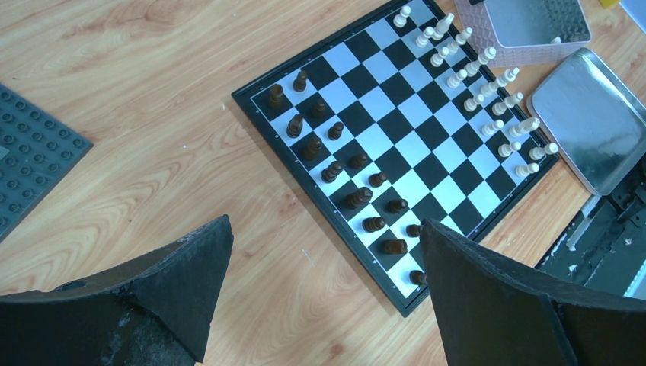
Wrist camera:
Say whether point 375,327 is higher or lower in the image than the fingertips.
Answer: lower
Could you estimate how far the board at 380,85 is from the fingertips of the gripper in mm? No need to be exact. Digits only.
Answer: 309
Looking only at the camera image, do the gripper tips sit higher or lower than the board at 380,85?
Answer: lower
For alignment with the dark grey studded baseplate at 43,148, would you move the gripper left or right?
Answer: left
